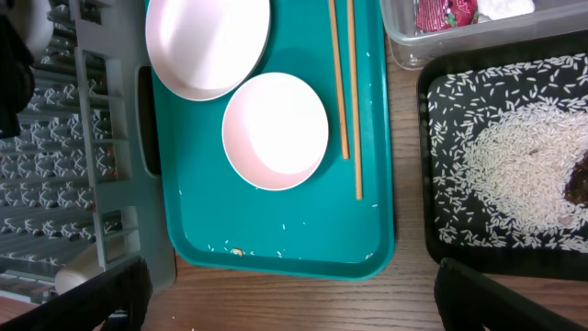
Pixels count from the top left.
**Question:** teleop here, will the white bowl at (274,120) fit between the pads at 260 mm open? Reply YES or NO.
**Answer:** YES

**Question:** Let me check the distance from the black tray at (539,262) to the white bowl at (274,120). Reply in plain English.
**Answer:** Roughly 289 mm.

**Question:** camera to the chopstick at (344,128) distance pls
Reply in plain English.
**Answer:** Depth: 319 mm.

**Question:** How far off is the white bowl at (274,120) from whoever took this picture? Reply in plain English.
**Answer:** It's roughly 346 mm from the lens.

